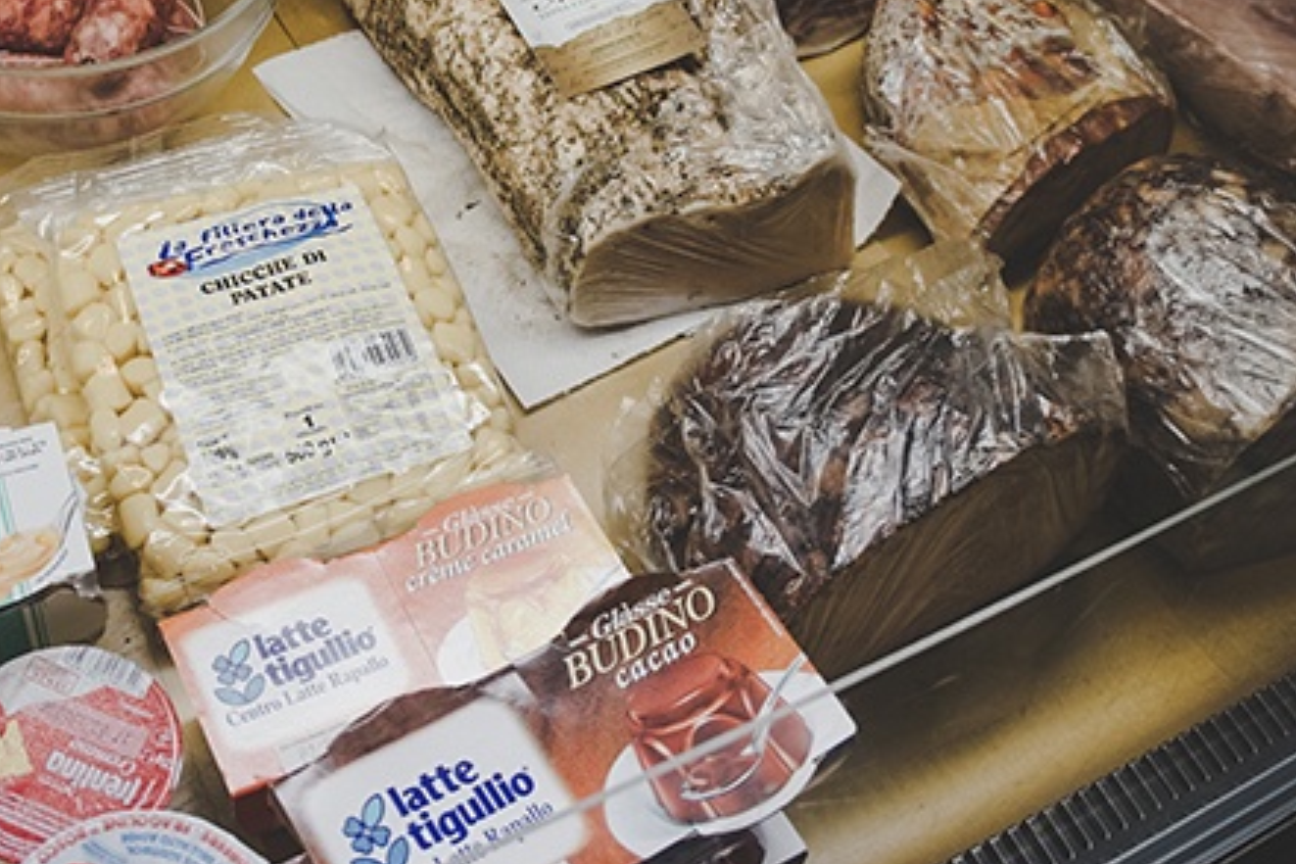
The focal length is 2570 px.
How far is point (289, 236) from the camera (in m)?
1.019
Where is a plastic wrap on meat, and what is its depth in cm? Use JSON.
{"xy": [627, 142], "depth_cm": 106.7}
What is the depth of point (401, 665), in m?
0.887
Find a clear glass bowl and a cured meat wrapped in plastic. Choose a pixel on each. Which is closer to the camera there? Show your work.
Clear glass bowl: at (66, 89), depth ≈ 107.6 cm
Cured meat wrapped in plastic: at (874, 456), depth ≈ 94.0 cm
Compare the depths: 94.0 < 107.6
Closer to the camera: cured meat wrapped in plastic
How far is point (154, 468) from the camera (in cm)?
96.2
